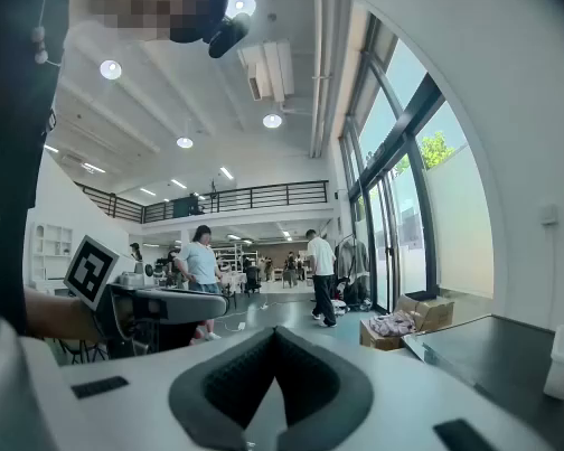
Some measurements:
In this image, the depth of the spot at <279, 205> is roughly 545cm.
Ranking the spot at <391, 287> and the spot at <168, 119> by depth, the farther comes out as the spot at <168, 119>.
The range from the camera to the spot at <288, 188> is 569cm.
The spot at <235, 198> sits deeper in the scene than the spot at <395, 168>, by 359cm.
